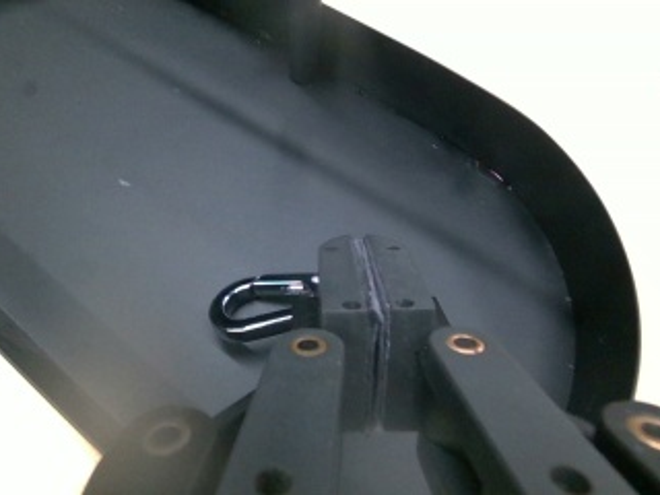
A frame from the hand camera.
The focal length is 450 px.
[request] Less than 3 in between the lens and the spot at [434, 145]? True or false?
[reply] false
[request] Identify whichever of the spot at [102, 149] and the spot at [114, 48] lies farther from the camera.
[reply] the spot at [114, 48]
[request] Give the 3D distance separating the spot at [599, 184] and the spot at [368, 273]. In inches, please.
[reply] around 5 in
[request] 9.8 in — is the spot at [403, 71] closer than that to the camera? True or false?
[reply] true
[request] Quick check: how far is the spot at [403, 71] from the spot at [102, 149]? In inches, please.
[reply] around 5 in
[request] Give me the direct distance from the spot at [434, 145] to the spot at [572, 382]. In inches, please.
[reply] around 4 in
[request] What is the distance between the camera and the spot at [572, 382]? In inches, please.
[reply] around 6 in
